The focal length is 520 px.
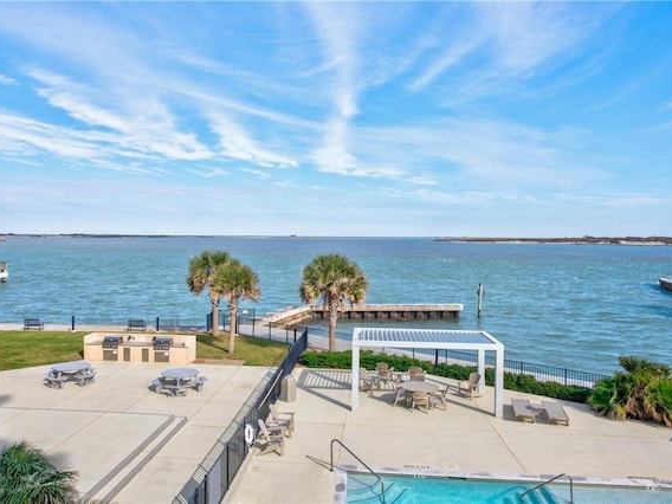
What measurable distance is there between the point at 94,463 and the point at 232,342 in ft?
38.3

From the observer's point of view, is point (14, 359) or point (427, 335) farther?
point (14, 359)

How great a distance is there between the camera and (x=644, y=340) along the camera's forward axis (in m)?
40.9

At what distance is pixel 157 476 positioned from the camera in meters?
11.1

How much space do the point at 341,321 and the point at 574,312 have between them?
23.9m

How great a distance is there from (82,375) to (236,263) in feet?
29.5

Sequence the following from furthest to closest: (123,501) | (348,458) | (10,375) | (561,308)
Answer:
(561,308)
(10,375)
(348,458)
(123,501)

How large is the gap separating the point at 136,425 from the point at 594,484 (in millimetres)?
11257

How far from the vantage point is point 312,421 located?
48.3 feet

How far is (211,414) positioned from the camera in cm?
1521

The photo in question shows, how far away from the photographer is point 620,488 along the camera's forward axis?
10971mm

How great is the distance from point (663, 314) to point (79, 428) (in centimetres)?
5809

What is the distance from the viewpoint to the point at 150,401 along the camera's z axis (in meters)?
16.2

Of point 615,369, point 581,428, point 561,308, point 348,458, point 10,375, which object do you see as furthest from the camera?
point 561,308

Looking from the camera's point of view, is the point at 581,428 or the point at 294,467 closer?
the point at 294,467

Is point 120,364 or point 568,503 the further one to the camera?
point 120,364

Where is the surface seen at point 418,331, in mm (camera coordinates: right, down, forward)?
(2763, 2693, 17452)

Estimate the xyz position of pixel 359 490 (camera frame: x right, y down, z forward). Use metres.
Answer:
(0.48, 4.99, 10.84)

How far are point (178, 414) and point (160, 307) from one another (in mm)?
40162

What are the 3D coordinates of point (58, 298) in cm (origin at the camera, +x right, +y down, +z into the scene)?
(-3132, 530, 5791)

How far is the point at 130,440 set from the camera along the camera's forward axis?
12839 mm

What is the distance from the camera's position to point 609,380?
53.4 feet

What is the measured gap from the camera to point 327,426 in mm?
14348
